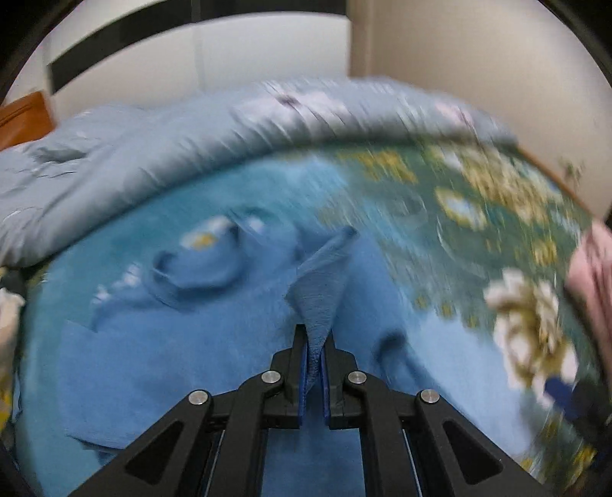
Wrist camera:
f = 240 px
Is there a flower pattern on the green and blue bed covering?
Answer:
Yes, there is.
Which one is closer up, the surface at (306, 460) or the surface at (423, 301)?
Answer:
The surface at (306, 460).
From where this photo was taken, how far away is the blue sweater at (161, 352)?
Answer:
Roughly 164 millimetres.
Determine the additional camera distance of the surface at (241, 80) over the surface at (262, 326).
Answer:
Roughly 918 millimetres.
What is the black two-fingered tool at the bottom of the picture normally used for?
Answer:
It is used for gripping and picking things up.
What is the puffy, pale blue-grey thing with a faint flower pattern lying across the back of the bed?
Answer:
It is a folded or rolled-up quilt.
